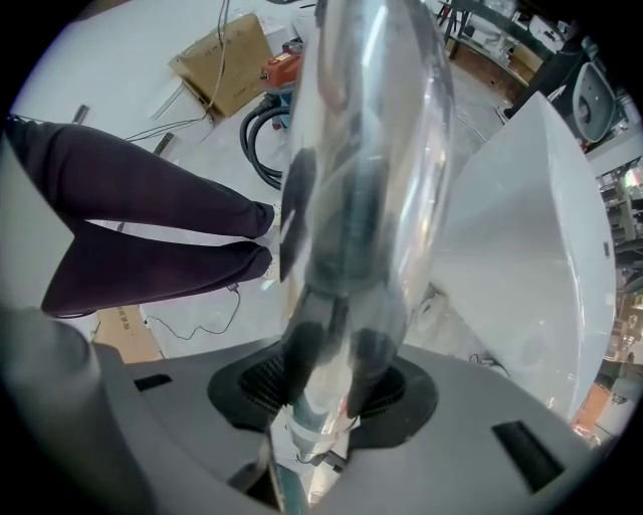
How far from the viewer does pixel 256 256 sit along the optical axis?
2.011 feet

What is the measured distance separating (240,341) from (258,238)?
596 millimetres

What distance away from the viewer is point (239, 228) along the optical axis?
50.3 centimetres

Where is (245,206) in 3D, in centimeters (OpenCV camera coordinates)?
(-27.9, -18.5, 49.2)

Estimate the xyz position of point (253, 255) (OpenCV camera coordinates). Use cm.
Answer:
(-29.5, -1.1, 60.5)

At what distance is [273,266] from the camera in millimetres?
678

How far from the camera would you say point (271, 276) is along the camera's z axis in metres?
0.680

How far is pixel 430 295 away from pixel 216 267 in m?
0.849

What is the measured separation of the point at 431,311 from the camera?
524mm

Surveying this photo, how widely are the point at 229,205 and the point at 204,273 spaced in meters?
0.225

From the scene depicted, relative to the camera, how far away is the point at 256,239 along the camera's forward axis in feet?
2.321

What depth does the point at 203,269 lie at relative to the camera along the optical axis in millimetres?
391

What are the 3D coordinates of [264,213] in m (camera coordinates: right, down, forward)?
(-0.247, -0.187, 0.598)

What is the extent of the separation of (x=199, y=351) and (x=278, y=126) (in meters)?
1.589

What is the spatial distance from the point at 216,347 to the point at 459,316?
54.47 inches

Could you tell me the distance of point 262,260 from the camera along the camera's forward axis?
63.9 centimetres

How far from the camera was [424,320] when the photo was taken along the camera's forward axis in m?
0.520
